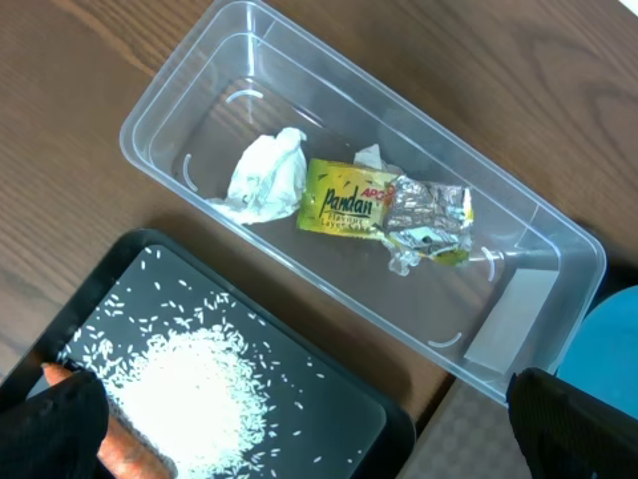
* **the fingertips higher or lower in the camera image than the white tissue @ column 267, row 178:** lower
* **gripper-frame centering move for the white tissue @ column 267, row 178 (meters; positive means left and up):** [0.028, -0.030]
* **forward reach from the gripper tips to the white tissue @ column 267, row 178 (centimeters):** 24.2
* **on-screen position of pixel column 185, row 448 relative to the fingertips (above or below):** below
